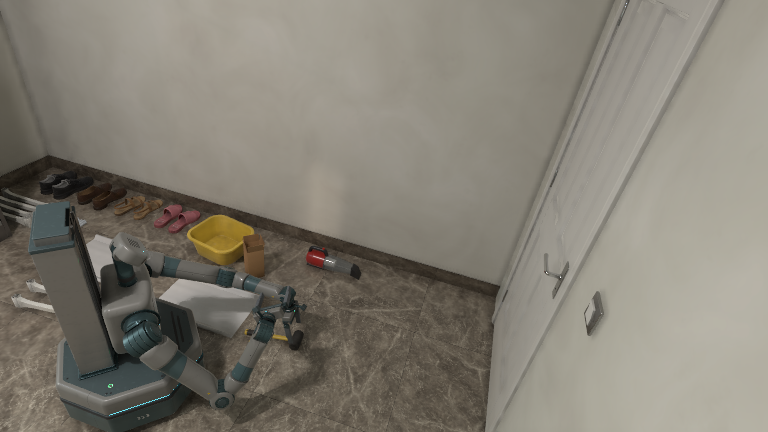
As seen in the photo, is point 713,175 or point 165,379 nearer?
point 713,175

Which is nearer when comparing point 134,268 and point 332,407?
point 134,268

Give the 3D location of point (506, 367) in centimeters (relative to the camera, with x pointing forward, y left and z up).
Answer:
(201.4, -57.5, -71.1)

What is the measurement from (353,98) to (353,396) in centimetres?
158.8

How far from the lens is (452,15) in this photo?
2.06 metres

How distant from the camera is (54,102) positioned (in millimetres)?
3051

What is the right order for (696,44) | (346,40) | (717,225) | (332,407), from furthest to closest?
1. (346,40)
2. (332,407)
3. (696,44)
4. (717,225)

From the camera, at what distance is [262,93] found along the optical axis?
2560mm

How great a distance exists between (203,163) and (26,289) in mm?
1219

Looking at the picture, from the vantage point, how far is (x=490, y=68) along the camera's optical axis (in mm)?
2139

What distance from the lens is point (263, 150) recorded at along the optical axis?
109.18 inches

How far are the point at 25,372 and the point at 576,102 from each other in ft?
9.52

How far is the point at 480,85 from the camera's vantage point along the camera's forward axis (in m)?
2.19

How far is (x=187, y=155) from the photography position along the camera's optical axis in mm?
2970

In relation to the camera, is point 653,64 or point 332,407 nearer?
point 653,64

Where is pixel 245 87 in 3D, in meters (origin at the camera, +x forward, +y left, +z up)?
(2.570, 0.830, 0.770)

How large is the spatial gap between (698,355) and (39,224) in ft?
5.99

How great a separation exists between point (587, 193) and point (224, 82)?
2.13 meters

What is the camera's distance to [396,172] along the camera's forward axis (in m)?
2.59

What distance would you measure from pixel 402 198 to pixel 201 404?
1538 mm

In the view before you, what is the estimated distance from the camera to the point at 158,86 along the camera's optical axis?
2.74 meters

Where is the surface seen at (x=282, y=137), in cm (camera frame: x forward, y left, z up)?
(268.2, 63.5, 49.1)

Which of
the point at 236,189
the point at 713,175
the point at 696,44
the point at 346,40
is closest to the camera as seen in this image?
the point at 713,175
